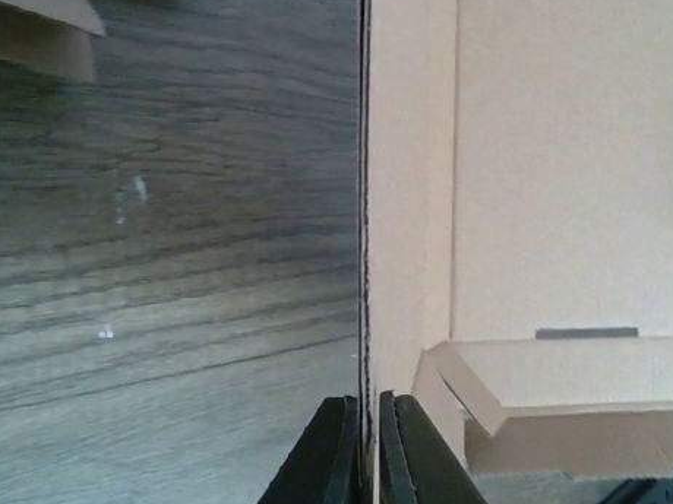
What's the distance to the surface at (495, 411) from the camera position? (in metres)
0.239 metres
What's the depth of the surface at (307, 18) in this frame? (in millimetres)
334 millimetres
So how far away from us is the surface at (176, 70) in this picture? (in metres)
0.275 metres
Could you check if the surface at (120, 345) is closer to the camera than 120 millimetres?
nope
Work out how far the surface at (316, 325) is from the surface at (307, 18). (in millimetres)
180 millimetres
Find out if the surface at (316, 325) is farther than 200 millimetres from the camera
yep
